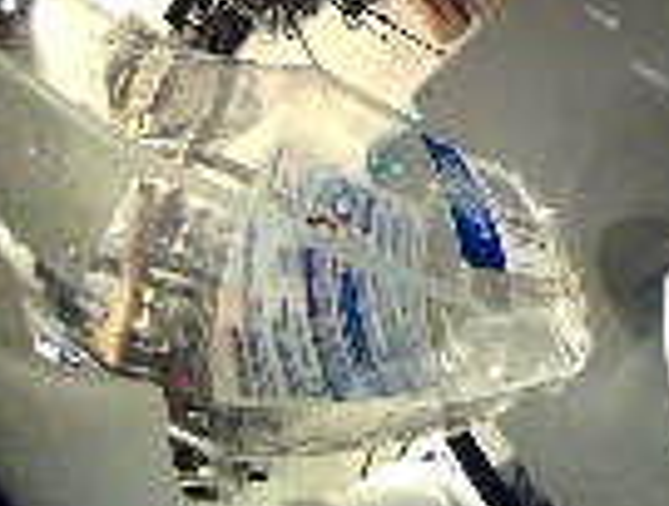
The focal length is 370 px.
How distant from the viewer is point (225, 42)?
195.80 inches

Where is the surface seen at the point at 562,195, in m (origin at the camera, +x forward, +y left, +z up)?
(0.264, -0.177, 0.037)

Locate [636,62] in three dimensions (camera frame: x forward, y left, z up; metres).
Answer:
(0.212, -0.244, 0.151)

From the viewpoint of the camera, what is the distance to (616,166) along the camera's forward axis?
0.225 meters

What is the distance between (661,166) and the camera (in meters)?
0.194

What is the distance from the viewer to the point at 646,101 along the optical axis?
0.671 feet

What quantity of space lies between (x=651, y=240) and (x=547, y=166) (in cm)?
11.4

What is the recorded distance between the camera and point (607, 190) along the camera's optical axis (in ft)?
0.758

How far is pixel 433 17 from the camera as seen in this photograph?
148.0cm

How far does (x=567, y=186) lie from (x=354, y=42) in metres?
2.661

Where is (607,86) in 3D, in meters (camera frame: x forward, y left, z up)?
(0.236, -0.222, 0.132)

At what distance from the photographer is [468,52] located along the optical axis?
0.393 meters

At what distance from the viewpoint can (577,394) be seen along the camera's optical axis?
0.782 ft

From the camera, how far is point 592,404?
229 millimetres

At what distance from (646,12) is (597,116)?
12.5 centimetres

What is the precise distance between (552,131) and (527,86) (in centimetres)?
6.6

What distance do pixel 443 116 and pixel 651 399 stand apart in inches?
13.62
